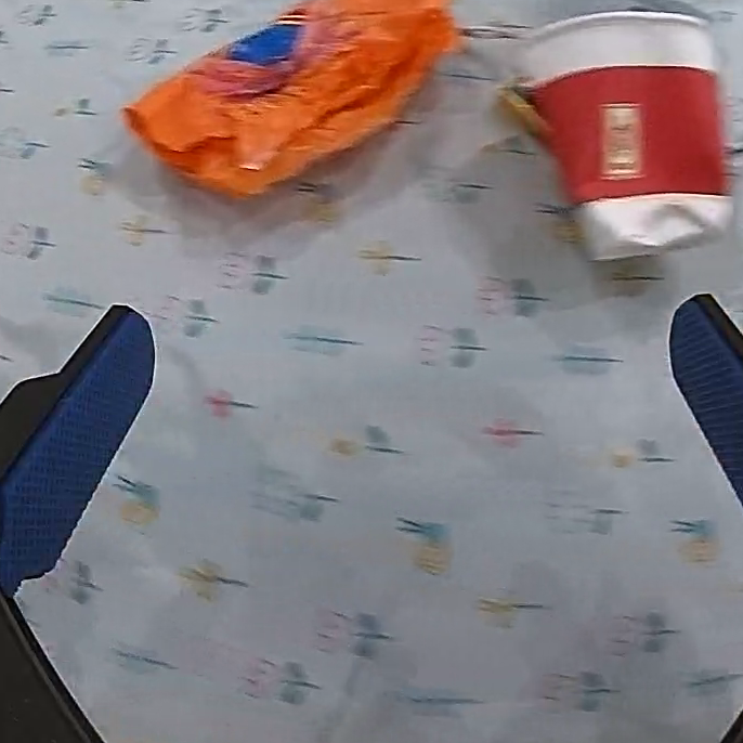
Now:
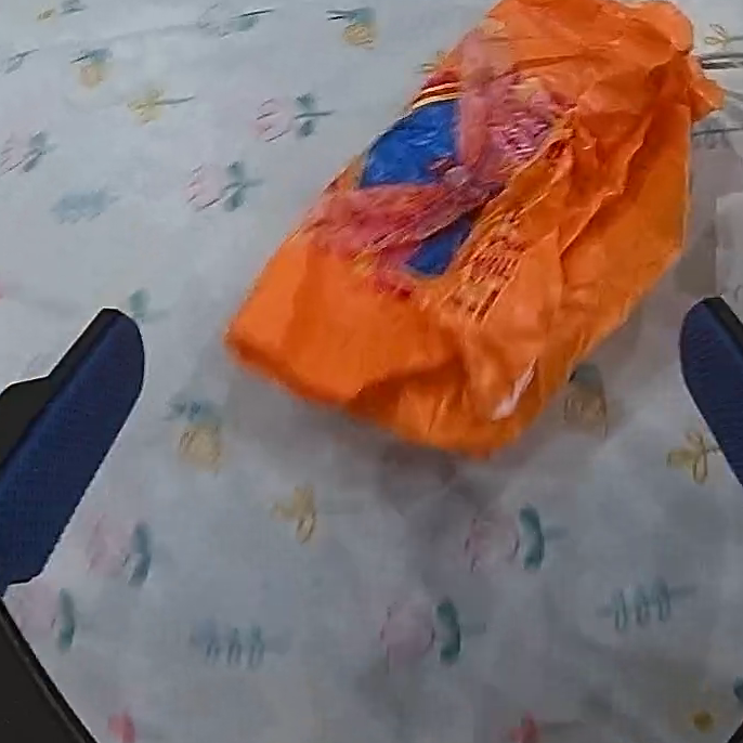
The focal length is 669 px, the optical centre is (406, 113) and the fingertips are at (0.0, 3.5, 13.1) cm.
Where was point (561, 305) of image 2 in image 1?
[309, 130]
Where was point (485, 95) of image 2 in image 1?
[319, 26]
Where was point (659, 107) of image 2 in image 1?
[415, 43]
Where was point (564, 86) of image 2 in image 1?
[365, 25]
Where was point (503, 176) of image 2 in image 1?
[308, 67]
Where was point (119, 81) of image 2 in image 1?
out of view
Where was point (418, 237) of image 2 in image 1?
[250, 91]
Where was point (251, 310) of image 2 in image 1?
[142, 102]
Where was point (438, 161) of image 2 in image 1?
[277, 56]
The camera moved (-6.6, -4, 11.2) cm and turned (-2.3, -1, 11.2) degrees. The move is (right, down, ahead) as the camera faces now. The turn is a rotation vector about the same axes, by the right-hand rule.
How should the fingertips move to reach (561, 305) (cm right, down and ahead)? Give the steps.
Same point in image 1: (309, 130)
Lens distortion: small
With the camera's turn undone = (309, 130) rotated by (2.3, 1, -11.2) degrees = (323, 121)
Parallax in x = 323 − 561 = -238 px
Pixels from centre = 323 − 406 = -83 px
Depth = (focal length × move right − pixels from centre × move ahead) ÷ parallax = (669 × (-6.6) − (-83) × 11.2) ÷ (-238) = (-4415.4 − (-929.6)) ÷ (-238) = -3485.8 ÷ (-238) = 14.6 cm
Right of the camera ≈ 3.6 cm
Down from the camera ≈ 4.4 cm
Offset = (right, down, depth) − fingertips = (3.6, 4.4, 14.6) − (0.0, 3.5, 13.1) = (3.6, 0.9, 1.5) cm
Would the fingertips close on that exact spot? maybe
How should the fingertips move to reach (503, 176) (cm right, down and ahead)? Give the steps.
Same point in image 1: (308, 67)
Lens distortion: small
With the camera's turn undone = (308, 67) rotated by (2.3, 1, -11.2) degrees = (310, 59)
Parallax in x = 310 − 503 = -193 px
Pixels from centre = 310 − 406 = -96 px
Depth = (focal length × move right − pixels from centre × move ahead) ÷ parallax = (669 × (-6.6) − (-96) × 11.2) ÷ (-193) = (-4415.4 − (-1075.2)) ÷ (-193) = -3340.2 ÷ (-193) = 17.3 cm
Right of the camera = (x − centre x) × depth ÷ focal length = (503 − 406) × 17.3 ÷ 669 = 2.5 cm
Down from the camera = (y − centre y) × depth ÷ focal length = (176 − 113) × 17.3 ÷ 669 = 1.6 cm
Offset = (right, down, depth) − fingertips = (2.5, 1.6, 17.3) − (0.0, 3.5, 13.1) = (2.5, -1.9, 4.2) cm
Would the fingertips close on that exact spot? no
